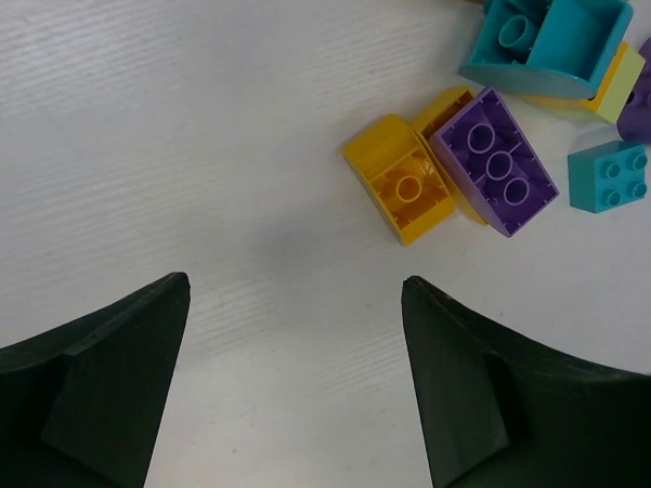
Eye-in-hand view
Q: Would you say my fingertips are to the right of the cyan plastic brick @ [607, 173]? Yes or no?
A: No
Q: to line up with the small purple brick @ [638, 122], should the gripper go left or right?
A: Right
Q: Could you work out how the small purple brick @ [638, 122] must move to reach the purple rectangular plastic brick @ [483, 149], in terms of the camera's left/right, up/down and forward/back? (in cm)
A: Left: 10.2 cm / down: 2.3 cm / back: 4.2 cm
